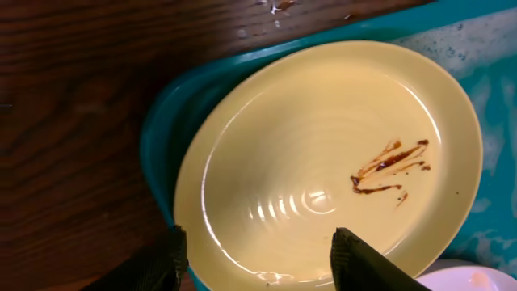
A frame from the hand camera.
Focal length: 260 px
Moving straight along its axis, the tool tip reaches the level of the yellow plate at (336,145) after 8.1 cm.
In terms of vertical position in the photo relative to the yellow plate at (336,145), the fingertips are further down.
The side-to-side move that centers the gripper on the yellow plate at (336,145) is 5.0 cm right.
